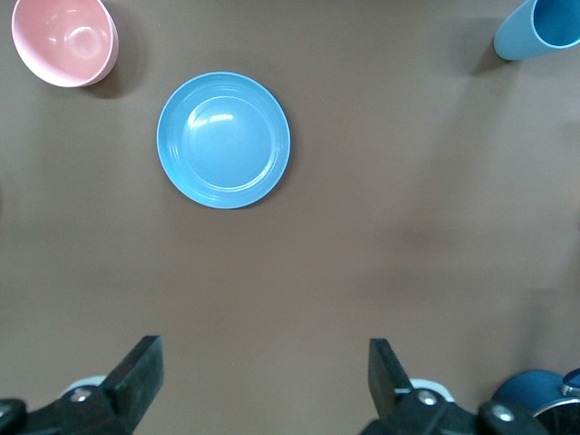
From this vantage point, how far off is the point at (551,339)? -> The camera is 23.3in from the point at (551,339).
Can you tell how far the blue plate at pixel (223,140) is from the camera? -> It's 21.1in away.
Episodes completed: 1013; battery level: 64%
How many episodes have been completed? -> 1013 episodes have been completed.
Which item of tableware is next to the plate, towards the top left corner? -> A pink bowl is next to the plate.
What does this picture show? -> A view from above of a plain brownish-grey surface with a blue plate, a pink bowl and a blue cup, plus dark gripper parts and a dark blue rounded object along the bottom edge.
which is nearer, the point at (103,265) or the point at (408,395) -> the point at (408,395)
